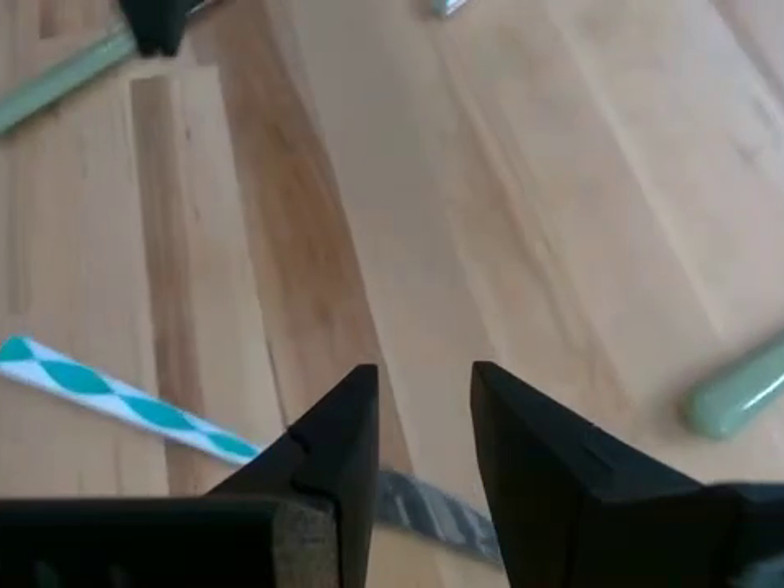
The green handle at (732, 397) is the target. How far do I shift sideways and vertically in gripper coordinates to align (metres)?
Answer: right by 0.121, then down by 0.048
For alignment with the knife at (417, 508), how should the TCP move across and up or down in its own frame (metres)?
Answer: right by 0.004, then down by 0.083
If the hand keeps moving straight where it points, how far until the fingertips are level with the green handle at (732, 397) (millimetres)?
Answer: 74
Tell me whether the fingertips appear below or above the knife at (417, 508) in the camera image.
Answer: above
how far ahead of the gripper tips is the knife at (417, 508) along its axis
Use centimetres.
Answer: 5.5
